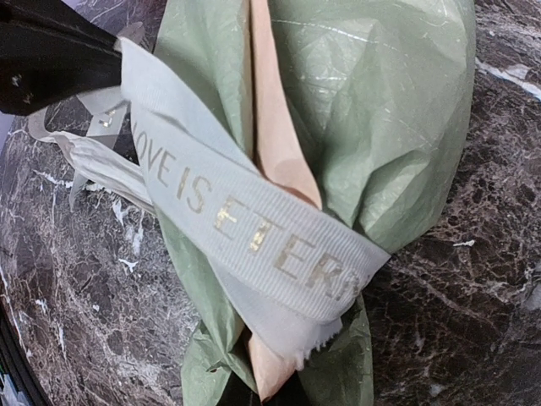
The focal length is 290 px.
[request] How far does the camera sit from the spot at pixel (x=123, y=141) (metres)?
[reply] Approx. 0.175 m.
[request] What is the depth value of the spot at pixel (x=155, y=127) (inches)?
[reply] Approx. 3.3 in.
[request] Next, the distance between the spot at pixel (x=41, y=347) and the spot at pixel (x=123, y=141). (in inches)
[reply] Approx. 8.0 in.
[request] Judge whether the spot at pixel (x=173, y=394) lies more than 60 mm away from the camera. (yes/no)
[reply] Yes.
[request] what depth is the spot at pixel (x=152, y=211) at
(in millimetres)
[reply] Approx. 149 mm.
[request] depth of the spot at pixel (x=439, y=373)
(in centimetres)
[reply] Approx. 7.9 cm.
